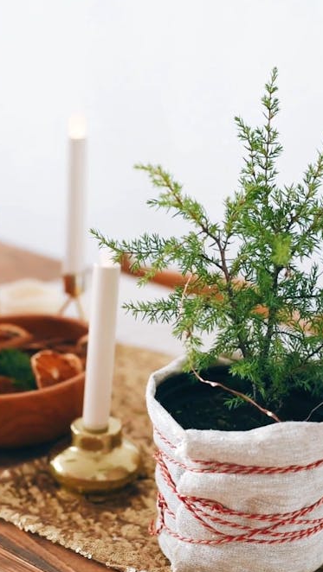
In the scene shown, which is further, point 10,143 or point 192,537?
point 10,143

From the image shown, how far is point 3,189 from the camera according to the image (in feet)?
7.88

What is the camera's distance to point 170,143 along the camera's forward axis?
1940mm

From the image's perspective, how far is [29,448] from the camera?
37.5 inches

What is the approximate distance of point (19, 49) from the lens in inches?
86.9

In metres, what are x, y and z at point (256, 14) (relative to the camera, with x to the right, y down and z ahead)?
(0.17, -0.49, 1.67)

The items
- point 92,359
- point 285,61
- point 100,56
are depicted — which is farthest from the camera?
point 100,56

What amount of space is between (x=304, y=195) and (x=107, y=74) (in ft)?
4.58

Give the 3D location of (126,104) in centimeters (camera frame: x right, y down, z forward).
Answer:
(-7, -39, 201)

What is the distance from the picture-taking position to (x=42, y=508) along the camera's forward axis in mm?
850

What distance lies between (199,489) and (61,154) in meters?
1.63

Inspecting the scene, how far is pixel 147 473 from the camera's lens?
92 cm

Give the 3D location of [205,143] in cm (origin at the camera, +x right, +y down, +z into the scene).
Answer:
(9, -29, 186)

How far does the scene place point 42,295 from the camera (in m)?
1.28

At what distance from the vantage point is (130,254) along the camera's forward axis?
718mm

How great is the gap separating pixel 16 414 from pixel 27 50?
147cm

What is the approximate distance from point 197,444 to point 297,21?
110 cm

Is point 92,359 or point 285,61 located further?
point 285,61

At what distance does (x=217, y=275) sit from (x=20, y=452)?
14.0 inches

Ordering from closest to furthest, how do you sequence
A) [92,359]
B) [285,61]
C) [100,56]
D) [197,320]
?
[197,320]
[92,359]
[285,61]
[100,56]

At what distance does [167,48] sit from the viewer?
73.6 inches

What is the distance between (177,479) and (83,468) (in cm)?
17

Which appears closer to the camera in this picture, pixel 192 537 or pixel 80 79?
pixel 192 537
